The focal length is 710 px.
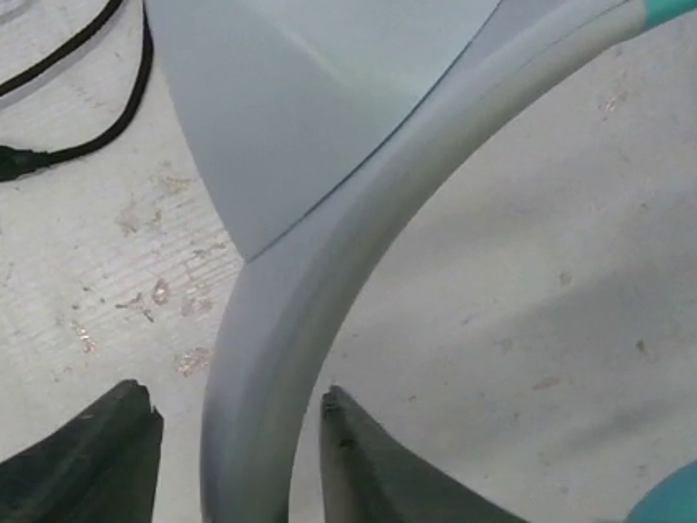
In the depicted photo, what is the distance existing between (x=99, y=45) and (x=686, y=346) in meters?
0.279

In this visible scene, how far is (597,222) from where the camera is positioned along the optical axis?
1.029 ft

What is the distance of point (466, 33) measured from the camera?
3.89 inches

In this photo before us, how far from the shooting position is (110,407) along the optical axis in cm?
12.0

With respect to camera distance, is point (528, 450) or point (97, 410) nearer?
point (97, 410)

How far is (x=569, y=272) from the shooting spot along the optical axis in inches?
12.27

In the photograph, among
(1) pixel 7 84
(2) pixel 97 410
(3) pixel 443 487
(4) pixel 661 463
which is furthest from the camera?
(4) pixel 661 463

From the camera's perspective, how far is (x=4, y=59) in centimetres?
29.7

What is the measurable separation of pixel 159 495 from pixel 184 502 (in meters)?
0.011

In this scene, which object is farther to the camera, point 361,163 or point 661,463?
point 661,463

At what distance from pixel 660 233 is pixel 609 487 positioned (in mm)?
109

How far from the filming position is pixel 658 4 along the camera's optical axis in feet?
0.300

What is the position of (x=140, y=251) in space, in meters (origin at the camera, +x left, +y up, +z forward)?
(0.090, 0.004, 0.298)

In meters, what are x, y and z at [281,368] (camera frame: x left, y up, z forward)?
(0.010, -0.016, 0.104)

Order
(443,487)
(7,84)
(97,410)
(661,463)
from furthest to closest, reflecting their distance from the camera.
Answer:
(661,463) → (7,84) → (97,410) → (443,487)

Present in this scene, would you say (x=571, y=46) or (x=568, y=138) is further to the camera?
(x=568, y=138)

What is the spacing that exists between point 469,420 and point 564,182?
0.352 ft

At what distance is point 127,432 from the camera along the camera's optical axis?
10.9 cm

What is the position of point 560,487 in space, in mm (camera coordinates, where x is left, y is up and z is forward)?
(-89, -96, 307)

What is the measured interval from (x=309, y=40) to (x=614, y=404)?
0.849ft

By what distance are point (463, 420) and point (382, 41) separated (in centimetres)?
23.3

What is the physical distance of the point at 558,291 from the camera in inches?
12.24

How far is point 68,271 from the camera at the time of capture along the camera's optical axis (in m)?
0.295
